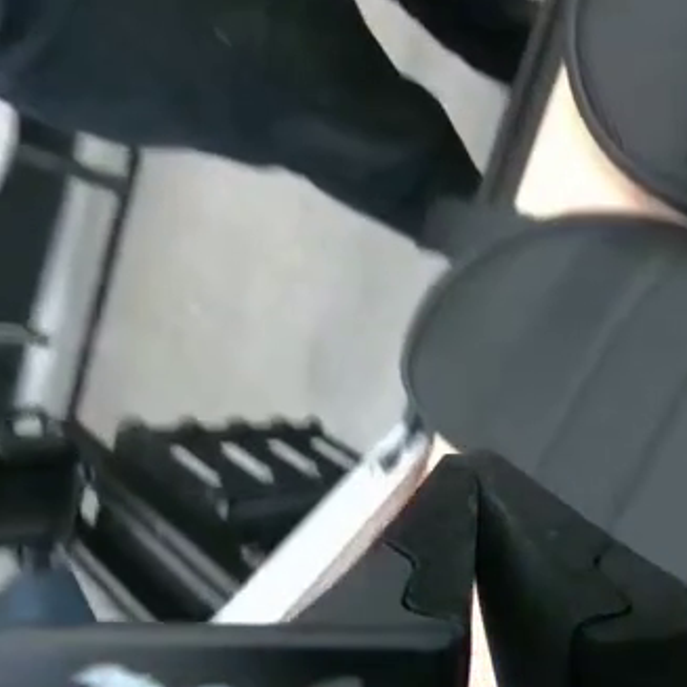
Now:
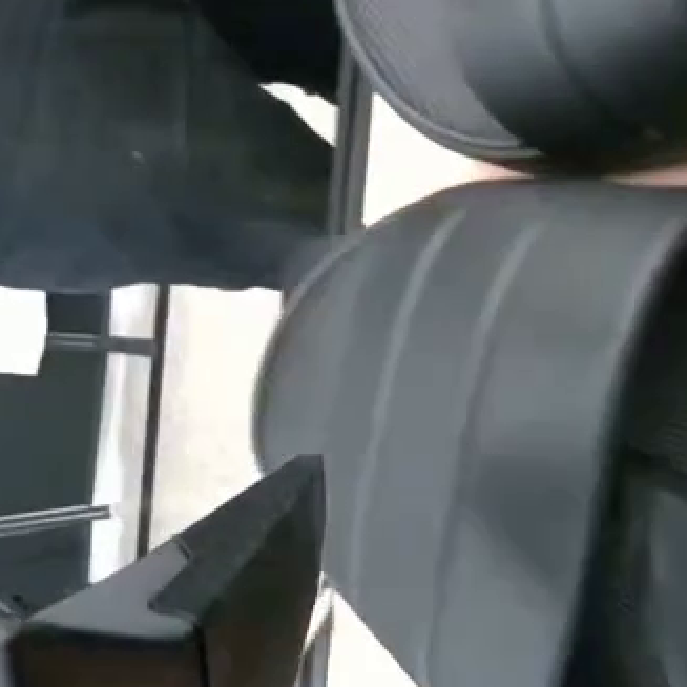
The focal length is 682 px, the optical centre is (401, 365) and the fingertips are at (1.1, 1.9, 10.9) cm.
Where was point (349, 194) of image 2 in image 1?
[509, 173]
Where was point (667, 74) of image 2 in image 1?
out of view
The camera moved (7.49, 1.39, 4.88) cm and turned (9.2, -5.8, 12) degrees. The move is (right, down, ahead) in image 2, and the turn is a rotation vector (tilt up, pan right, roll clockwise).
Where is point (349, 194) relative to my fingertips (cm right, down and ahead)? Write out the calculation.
In image 1: (509, 173)
Lens distortion: small
Without the rotation = (509, 173) rotated by (-9.2, 5.8, -12) degrees = (545, 259)
Parallax in x = 545 - 349 = 196 px
Pixels from centre = 545 - 401 = 144 px
Depth = (focal length · move right - pixels from centre · move ahead) / parallax = (682 · 7.49 - 144 · 4.88) / 196 = (5108.18 - 702.72) / 196 = 4405.46 / 196 = 22.5 cm
Right of the camera = (x - centre x) · depth / focal length = (349 - 401) · 22.5 / 682 = -1.7 cm
Down from the camera = (y - centre y) · depth / focal length = (194 - 365) · 22.5 / 682 = -5.6 cm
Offset = (right, down, depth) - fingertips = (-1.7, -5.6, 22.5) - (1.1, 1.9, 10.9) = (-2.8, -7.5, 11.6) cm
Between the fingers? no
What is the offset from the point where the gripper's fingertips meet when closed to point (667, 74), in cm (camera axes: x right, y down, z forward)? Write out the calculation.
In image 1: out of view, so can't triangulate
Depth ≈ 11.9 cm
Right of the camera = (x - centre x) · depth / focal length = (667 - 401) · 11.9 / 682 = 4.6 cm
Down from the camera = (y - centre y) · depth / focal length = (74 - 365) · 11.9 / 682 = -5.1 cm
Offset = (right, down, depth) - fingertips = (4.6, -5.1, 11.9) - (1.1, 1.9, 10.9) = (3.5, -7.0, 1.0) cm
Between the fingers? no
